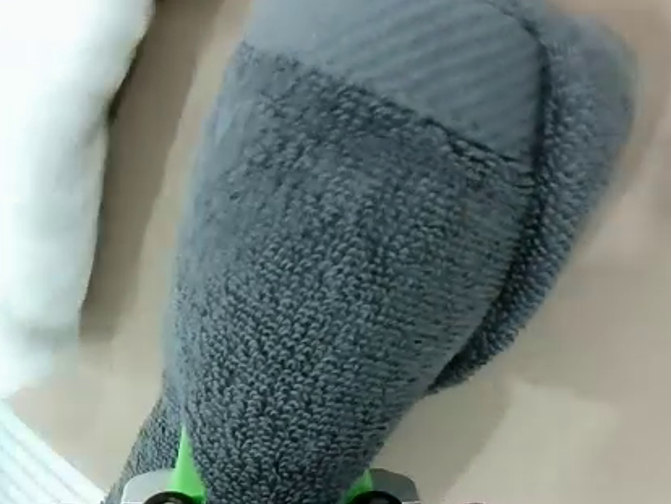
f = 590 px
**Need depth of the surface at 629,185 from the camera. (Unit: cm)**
16.5cm

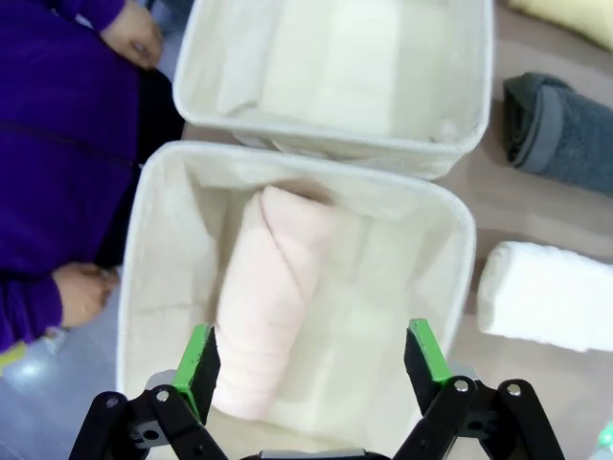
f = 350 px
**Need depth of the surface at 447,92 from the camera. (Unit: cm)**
29.4cm

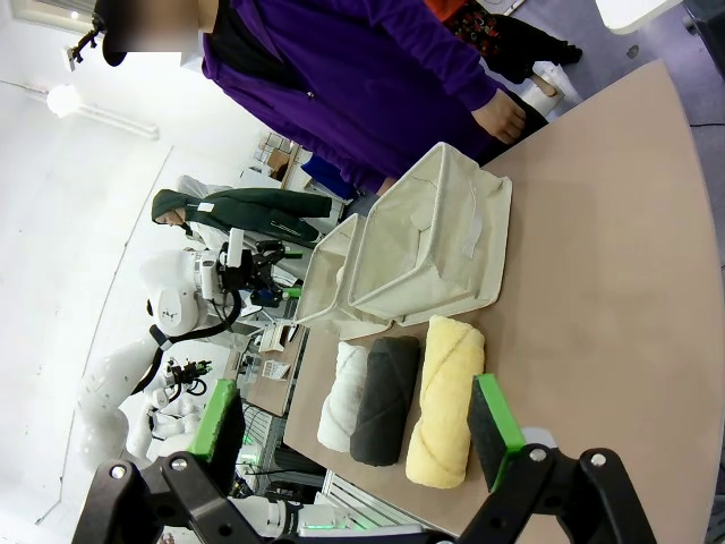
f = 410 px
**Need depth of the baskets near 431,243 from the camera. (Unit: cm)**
52.5cm

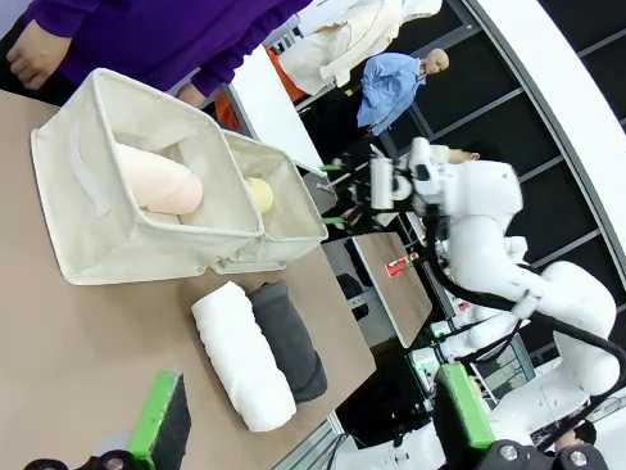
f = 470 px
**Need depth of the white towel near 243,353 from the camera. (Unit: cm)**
61.0cm

